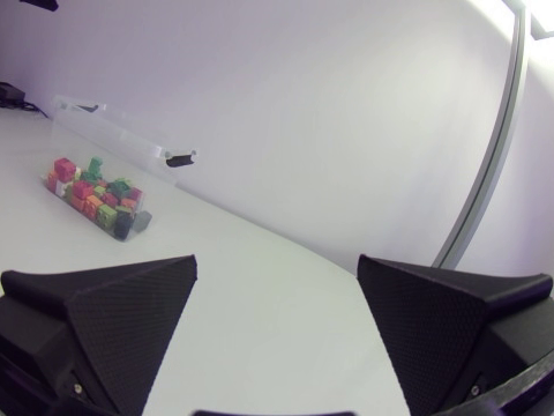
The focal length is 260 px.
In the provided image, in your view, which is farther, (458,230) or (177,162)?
(458,230)

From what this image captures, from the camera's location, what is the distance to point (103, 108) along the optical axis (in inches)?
18.65

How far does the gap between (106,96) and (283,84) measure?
614 millimetres

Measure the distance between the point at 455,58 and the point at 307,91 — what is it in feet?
1.954

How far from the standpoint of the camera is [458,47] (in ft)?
2.182

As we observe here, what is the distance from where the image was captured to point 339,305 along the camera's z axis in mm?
543

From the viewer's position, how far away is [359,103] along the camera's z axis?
73.3 cm

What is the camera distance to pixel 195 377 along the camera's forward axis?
0.762ft

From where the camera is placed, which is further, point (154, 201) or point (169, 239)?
point (169, 239)

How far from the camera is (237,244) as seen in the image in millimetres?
611

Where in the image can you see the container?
[95, 116]

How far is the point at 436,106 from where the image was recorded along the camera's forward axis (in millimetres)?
729

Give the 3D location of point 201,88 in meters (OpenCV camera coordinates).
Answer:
(-0.233, -0.362, 0.720)

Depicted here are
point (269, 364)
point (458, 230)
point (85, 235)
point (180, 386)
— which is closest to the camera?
point (180, 386)

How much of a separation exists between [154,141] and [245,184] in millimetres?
341

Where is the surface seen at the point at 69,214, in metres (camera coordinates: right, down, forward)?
(-0.366, 0.017, 0.359)

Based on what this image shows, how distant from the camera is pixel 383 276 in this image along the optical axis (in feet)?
0.272

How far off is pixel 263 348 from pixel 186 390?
138mm
